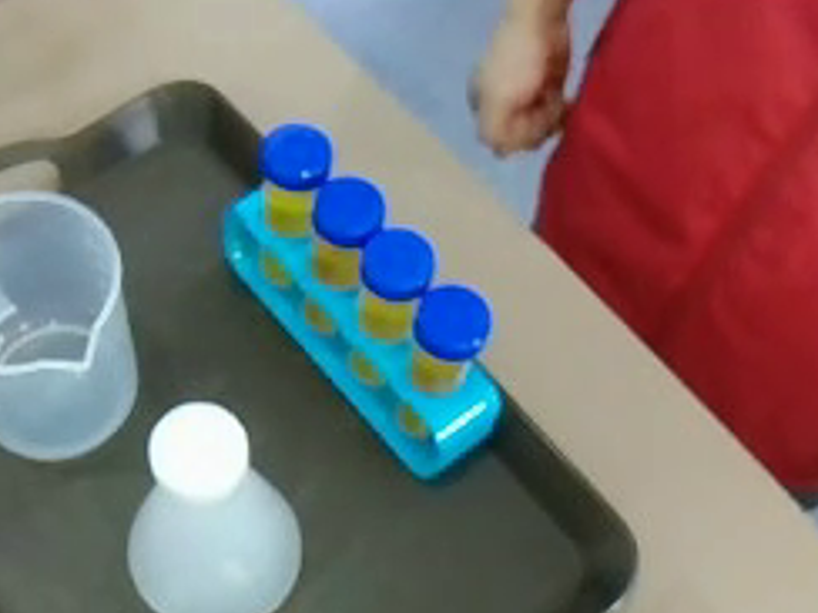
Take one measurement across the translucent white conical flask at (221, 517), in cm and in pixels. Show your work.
Actual size ≈ 7.3 cm
Edge pixels: (135, 517), (293, 517)
Size in the image = 293 - 135 = 158 px
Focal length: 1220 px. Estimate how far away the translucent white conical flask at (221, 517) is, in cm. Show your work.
Depth = focal length × actual size / size in the image = 1220 × 7.3 / 158 = 56.4 cm
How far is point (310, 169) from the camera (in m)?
0.560
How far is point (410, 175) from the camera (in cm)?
69.9
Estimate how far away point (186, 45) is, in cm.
73.9
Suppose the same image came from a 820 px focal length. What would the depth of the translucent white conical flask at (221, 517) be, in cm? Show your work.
Depth = focal length × actual size / size in the image = 820 × 7.3 / 158 = 37.9 cm
